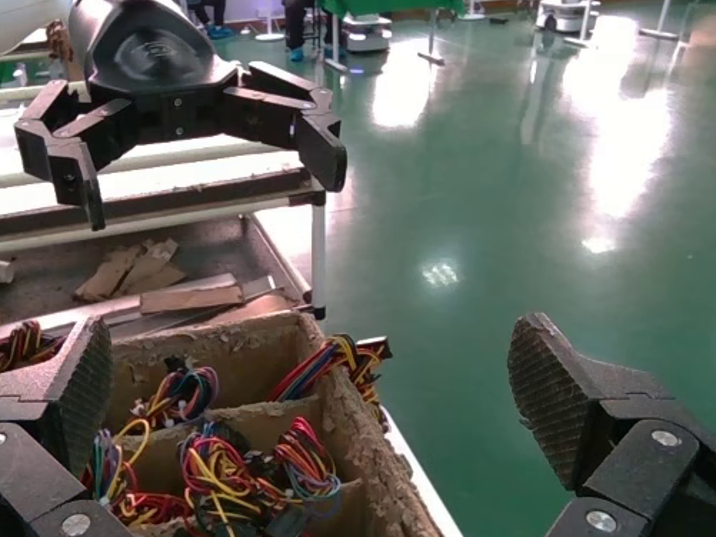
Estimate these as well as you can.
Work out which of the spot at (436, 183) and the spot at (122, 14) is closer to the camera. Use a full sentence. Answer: In the comparison between the spot at (436, 183) and the spot at (122, 14), the closer to the camera is the spot at (122, 14).
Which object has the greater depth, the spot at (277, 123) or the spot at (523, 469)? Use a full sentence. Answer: Comparing the spot at (277, 123) with the spot at (523, 469), the object at greater depth is the spot at (523, 469).
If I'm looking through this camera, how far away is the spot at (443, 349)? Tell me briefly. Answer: The scene depth at the spot at (443, 349) is 6.9 ft.
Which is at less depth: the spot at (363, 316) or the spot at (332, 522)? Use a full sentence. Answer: Comparing the spot at (363, 316) with the spot at (332, 522), the nearer to the camera is the spot at (332, 522).
